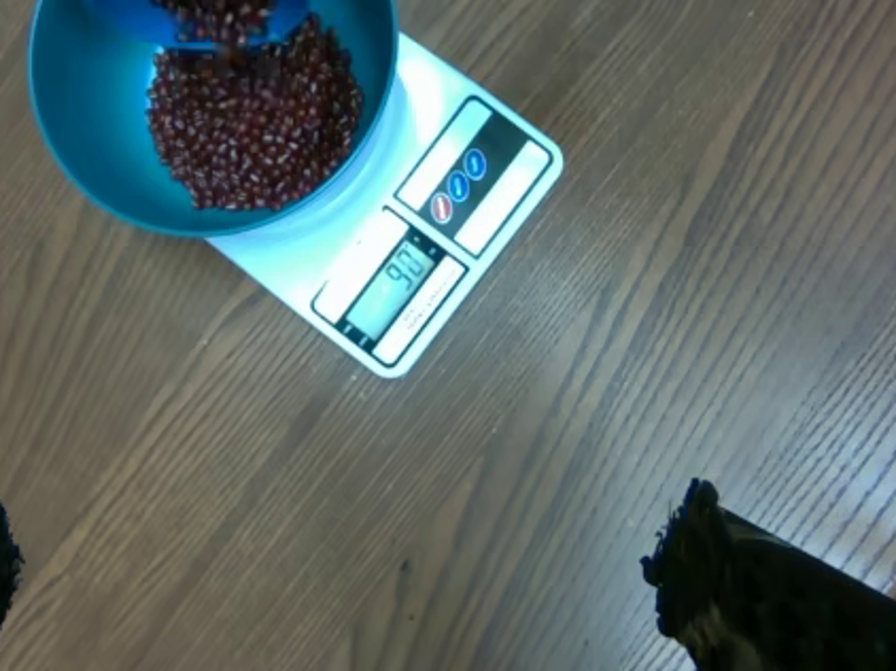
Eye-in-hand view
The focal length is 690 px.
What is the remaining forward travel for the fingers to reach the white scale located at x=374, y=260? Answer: About 26.3 centimetres.
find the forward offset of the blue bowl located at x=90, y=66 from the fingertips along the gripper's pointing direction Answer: About 27.9 centimetres.
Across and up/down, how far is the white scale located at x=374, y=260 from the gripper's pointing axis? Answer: Right by 1.3 centimetres, down by 7.3 centimetres.
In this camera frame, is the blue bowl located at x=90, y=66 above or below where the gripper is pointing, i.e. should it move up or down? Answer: Up.
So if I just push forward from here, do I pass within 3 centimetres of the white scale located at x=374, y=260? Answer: No.
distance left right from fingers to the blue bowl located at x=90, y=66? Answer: Left by 12.7 centimetres.
